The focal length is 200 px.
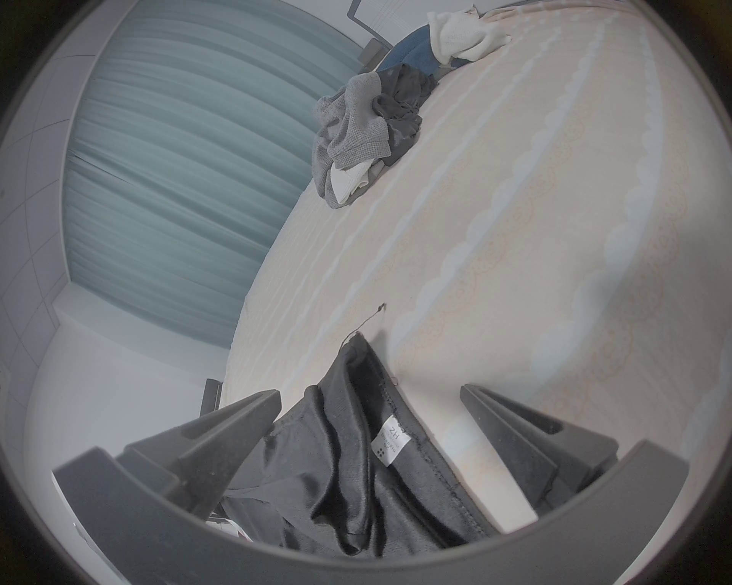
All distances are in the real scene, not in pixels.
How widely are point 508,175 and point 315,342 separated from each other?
240mm

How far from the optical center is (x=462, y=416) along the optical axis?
0.268ft

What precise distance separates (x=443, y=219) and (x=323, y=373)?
177 mm

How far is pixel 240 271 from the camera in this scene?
1650 millimetres

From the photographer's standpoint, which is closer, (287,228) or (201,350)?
(287,228)

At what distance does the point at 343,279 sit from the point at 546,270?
19.0 centimetres

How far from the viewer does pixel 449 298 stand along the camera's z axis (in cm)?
11.5

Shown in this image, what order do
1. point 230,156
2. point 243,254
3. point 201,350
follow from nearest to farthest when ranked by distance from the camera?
point 230,156, point 243,254, point 201,350

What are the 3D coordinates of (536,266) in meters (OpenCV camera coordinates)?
(0.084, -0.013, 0.079)

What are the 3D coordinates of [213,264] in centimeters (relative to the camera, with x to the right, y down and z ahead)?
(-139.5, -25.6, 153.0)

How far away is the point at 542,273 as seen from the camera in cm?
7.5

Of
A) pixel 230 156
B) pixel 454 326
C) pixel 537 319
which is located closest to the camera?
pixel 537 319

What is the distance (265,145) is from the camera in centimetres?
109.0

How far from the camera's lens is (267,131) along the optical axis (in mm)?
1035

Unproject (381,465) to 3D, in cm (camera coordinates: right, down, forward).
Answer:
(0.9, 9.7, 8.9)

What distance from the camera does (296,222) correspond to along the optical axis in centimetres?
73.9

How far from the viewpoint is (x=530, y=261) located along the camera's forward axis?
8.2 cm

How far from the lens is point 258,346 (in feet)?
1.527

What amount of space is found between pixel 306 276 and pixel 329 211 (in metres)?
0.151

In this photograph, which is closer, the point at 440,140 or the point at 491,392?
the point at 491,392

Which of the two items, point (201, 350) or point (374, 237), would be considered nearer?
point (374, 237)

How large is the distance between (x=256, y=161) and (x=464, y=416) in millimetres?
1676

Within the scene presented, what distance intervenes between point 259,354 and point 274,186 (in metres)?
1.349
